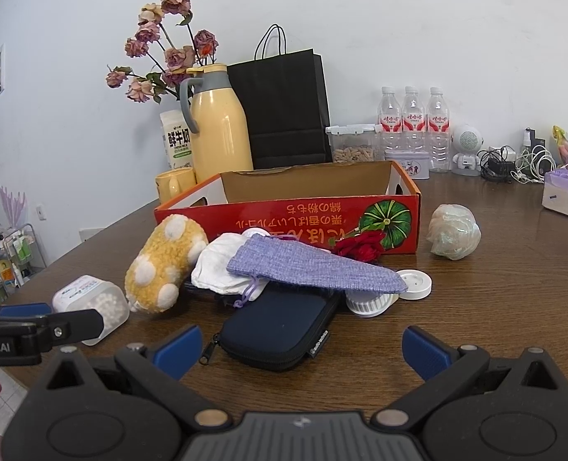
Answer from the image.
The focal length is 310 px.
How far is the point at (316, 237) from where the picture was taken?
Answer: 35.0 cm
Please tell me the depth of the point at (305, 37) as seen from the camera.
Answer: 73.3 cm
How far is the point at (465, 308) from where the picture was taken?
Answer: 22.8 cm
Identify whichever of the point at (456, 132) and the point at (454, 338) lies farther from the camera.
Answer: The point at (456, 132)
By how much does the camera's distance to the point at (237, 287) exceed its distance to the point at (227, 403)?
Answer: 6.1 cm
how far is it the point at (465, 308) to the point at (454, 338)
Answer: 4.3 cm
